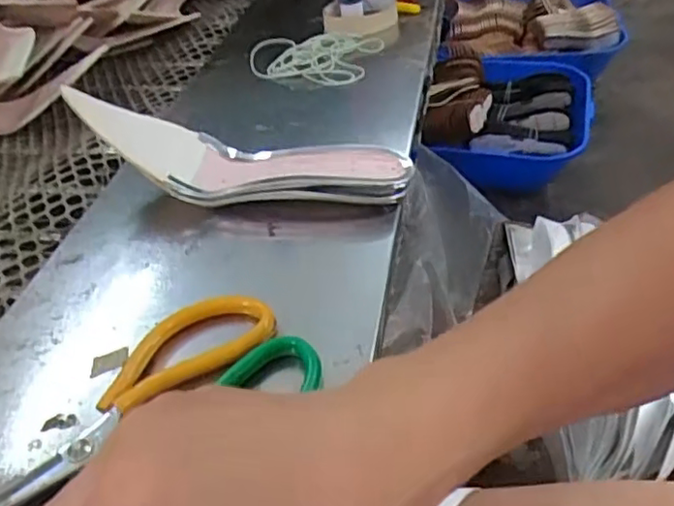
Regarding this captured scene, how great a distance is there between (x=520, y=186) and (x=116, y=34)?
3.812ft

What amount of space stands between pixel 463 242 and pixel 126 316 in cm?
94.4

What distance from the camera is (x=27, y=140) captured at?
2.028 feet

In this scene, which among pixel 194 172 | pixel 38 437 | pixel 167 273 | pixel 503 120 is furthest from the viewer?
pixel 503 120

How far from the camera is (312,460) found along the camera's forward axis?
178 mm

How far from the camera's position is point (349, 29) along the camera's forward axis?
668 mm

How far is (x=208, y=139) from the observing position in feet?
1.61

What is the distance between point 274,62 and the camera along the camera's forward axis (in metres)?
0.64

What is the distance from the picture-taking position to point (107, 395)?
1.072 feet

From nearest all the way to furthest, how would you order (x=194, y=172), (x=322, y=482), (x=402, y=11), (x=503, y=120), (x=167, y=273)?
(x=322, y=482), (x=167, y=273), (x=194, y=172), (x=402, y=11), (x=503, y=120)

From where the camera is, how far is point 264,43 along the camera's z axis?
0.69m

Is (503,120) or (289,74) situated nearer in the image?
(289,74)

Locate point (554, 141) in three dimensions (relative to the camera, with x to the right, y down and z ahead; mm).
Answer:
(544, -280, 1601)

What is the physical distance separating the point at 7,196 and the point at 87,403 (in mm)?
243

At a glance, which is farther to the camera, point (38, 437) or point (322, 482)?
point (38, 437)

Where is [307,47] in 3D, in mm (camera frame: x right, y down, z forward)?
(-30, -206, 643)

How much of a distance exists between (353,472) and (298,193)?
0.28m

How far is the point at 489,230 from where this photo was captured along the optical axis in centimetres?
124.7

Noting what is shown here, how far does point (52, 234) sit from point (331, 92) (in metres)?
0.28

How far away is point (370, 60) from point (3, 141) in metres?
0.36

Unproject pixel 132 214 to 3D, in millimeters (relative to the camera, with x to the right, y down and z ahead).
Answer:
(-149, -28, 466)

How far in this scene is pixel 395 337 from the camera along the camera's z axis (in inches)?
41.56

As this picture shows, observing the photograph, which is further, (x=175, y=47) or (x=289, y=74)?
(x=175, y=47)
